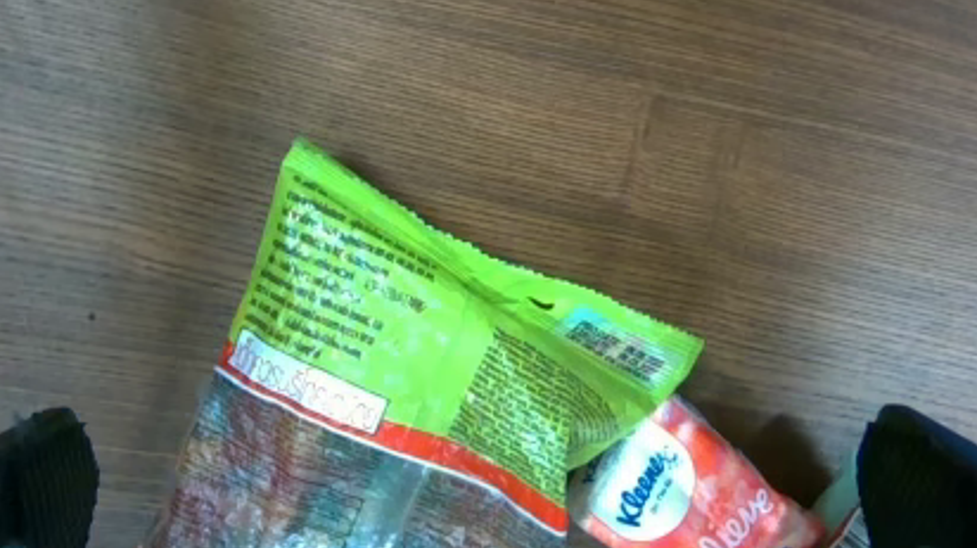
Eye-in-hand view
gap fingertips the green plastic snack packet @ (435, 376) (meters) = 0.13
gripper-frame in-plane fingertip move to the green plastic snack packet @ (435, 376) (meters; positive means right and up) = (-0.01, -0.08)
